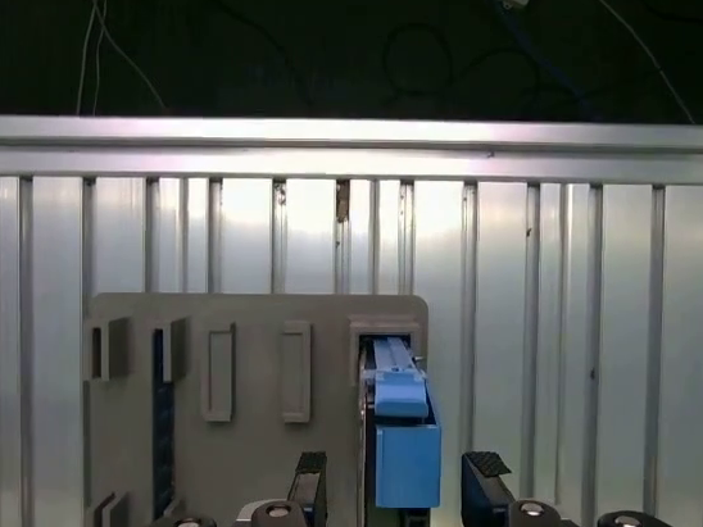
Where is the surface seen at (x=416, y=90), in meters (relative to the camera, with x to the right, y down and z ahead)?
(0.145, -0.386, 1.143)

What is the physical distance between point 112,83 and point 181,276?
1.031 meters

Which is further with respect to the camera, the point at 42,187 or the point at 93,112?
the point at 93,112

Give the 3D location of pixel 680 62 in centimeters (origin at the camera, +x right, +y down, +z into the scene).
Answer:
(74.6, -45.7, 113.7)

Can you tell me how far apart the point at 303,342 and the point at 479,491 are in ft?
0.597

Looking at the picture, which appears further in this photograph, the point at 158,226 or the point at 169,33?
the point at 169,33

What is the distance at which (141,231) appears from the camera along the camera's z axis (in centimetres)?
32.3

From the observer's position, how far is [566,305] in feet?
1.041

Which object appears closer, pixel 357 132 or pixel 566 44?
pixel 357 132

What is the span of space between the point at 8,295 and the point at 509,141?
331 mm

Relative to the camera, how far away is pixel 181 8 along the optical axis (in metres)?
1.156

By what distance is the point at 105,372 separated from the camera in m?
0.292

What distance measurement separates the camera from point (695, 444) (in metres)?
0.312

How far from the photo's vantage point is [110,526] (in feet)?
0.956

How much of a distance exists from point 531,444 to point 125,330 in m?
0.263

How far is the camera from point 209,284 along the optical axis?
32.3cm

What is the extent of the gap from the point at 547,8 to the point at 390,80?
386 millimetres

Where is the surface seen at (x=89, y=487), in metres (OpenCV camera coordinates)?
(-0.167, 0.143, 0.322)

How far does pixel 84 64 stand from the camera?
1.165 m

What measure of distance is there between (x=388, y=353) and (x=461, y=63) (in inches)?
41.55

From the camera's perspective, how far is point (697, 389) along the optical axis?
0.313 metres
